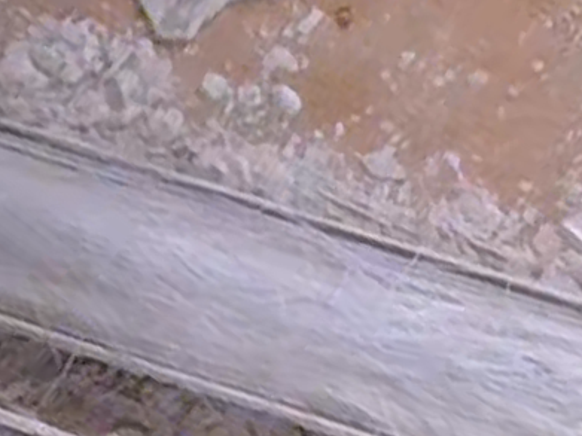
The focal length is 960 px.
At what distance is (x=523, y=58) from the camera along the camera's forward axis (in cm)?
72.2

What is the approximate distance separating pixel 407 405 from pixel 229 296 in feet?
0.424

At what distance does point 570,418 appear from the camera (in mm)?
559

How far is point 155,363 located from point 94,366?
0.133 ft

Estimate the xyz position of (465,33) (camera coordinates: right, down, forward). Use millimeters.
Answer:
(133, -139, 735)

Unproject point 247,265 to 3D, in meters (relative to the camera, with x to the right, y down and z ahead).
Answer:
(-0.026, 0.031, 0.612)

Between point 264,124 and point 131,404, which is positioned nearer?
point 131,404

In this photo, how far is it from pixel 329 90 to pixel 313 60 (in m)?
0.028

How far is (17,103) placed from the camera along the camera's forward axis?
2.374 feet

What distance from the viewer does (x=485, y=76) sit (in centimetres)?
71.8

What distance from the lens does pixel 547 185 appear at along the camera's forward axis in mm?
682

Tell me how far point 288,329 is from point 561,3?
34.7cm

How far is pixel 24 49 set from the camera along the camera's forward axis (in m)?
0.735

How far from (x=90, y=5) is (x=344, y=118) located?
21.3 centimetres

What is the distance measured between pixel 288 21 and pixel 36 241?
259mm

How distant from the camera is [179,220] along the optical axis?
0.620 m

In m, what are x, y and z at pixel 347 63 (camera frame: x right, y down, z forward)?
(0.043, -0.114, 0.726)

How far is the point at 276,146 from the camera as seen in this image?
707mm

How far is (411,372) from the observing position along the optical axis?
1.906ft

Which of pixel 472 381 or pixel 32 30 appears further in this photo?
pixel 32 30
